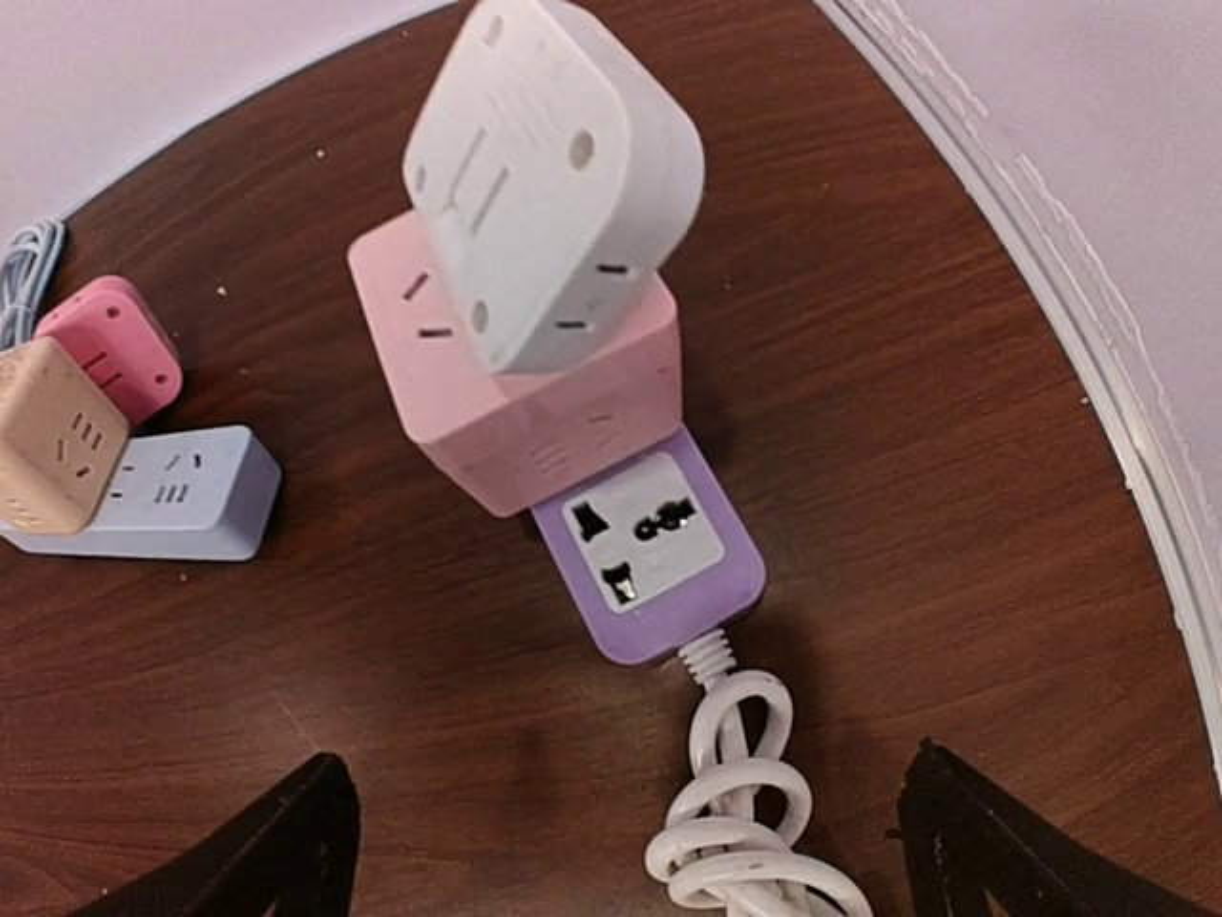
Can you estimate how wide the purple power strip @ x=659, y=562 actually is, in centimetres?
approx. 4.8 centimetres
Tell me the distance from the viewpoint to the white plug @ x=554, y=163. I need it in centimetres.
approx. 8.9 centimetres
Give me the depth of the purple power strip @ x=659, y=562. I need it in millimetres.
approx. 167 millimetres
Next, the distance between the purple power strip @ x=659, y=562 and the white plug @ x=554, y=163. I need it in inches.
approx. 4.2 inches
